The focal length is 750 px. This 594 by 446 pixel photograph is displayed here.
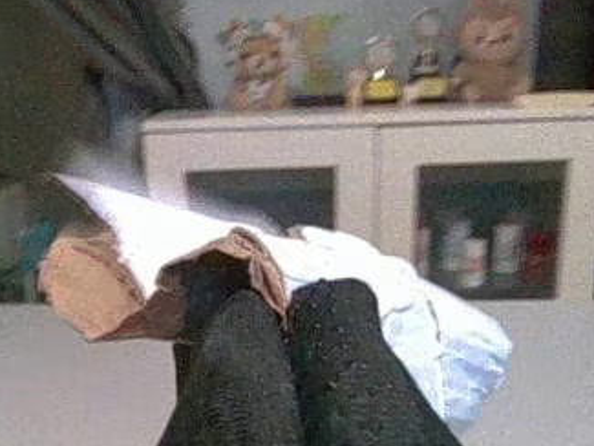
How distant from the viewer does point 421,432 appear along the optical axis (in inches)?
2.61

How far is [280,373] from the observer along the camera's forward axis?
0.244 ft

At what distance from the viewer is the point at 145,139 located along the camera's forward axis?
1.133 meters

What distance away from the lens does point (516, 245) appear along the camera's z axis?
4.166 ft

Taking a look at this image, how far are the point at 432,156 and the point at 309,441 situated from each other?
3.745ft

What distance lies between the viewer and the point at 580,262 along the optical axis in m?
1.233

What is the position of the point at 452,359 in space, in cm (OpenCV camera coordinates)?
(2.8, 2.5, 13.6)

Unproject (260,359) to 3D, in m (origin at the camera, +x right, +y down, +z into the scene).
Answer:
(-0.004, 0.014, 0.075)

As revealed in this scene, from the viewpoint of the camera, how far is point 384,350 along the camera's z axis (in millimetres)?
79

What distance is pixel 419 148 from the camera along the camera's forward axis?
46.38 inches

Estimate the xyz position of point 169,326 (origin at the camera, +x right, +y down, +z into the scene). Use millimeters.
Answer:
(-20, 16, 112)

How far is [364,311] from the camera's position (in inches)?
3.42

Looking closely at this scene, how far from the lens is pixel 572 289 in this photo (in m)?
1.240
